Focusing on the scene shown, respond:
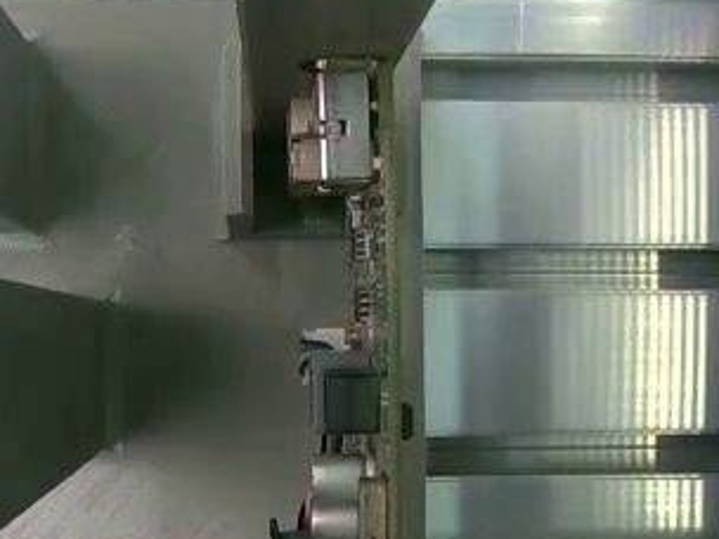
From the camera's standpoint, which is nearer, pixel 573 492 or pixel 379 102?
pixel 379 102

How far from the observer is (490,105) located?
0.203 meters

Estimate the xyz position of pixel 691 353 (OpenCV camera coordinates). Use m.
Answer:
(0.071, 0.018, 0.204)

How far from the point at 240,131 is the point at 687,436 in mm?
119

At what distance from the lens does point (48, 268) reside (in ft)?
0.603

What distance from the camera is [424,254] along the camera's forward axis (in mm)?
199

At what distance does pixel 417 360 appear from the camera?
0.640ft

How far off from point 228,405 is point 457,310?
5.2 cm

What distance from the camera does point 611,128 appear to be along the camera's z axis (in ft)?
0.673

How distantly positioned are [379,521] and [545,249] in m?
0.098

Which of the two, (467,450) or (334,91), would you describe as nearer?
(334,91)

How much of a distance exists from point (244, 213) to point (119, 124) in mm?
52

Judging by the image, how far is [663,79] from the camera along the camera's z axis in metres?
0.207

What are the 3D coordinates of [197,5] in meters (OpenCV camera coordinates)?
(-0.033, -0.053, 0.192)

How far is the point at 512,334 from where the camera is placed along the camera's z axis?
201 mm

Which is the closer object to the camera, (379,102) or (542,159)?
(379,102)

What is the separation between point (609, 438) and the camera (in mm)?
201

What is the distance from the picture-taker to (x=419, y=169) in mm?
197

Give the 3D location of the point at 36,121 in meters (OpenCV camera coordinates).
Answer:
(-0.063, -0.029, 0.180)

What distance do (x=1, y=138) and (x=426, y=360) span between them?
9.5 cm

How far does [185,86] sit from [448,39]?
5.6 cm
